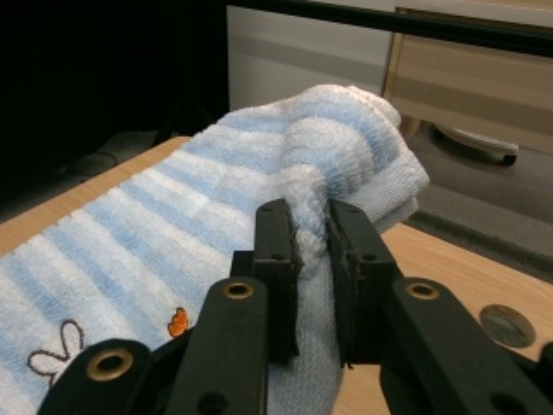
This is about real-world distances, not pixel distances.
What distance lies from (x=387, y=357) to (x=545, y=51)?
0.974m

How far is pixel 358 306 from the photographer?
0.249ft

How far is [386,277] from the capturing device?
75 millimetres

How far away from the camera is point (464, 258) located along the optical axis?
434mm

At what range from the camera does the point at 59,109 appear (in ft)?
4.334

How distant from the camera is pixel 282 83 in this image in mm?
1537

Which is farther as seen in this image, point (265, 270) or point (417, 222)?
point (417, 222)

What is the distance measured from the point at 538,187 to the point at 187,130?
1.457m

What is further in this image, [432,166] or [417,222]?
[432,166]

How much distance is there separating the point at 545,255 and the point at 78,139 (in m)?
1.723

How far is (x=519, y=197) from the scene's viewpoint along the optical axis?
1.475 meters

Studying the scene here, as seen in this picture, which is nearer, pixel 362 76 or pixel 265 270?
pixel 265 270

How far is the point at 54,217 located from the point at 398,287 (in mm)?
520

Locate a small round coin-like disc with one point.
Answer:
(507, 327)

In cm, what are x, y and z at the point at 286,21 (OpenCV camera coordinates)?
(3.5, -69.0, 139.0)

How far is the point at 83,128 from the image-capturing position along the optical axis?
1.434 m

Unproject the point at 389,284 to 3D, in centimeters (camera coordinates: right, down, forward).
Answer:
(2.3, 1.5, 7.5)

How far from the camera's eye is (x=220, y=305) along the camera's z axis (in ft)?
0.215
